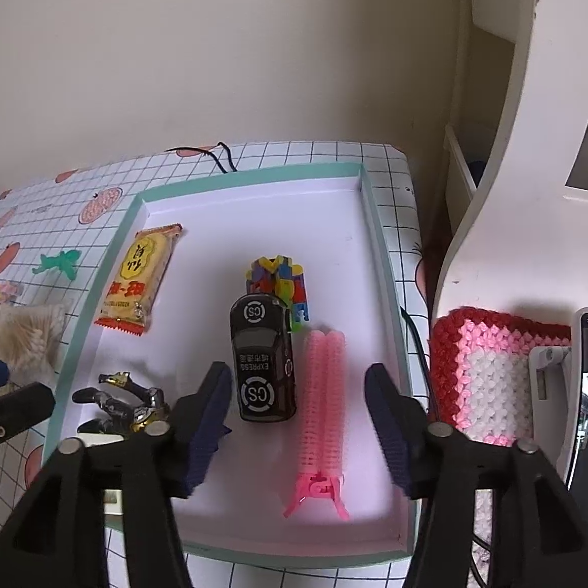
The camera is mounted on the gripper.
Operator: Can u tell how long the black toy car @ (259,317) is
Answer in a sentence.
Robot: At its longest, the black toy car @ (259,317) measures roughly 6.9 centimetres.
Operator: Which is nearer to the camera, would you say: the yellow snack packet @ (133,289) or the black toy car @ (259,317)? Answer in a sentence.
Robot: Between the yellow snack packet @ (133,289) and the black toy car @ (259,317), the one that comes first in depth is the black toy car.
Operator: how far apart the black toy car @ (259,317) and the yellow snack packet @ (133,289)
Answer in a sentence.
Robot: The distance separating the black toy car @ (259,317) and the yellow snack packet @ (133,289) is roughly 11.7 centimetres.
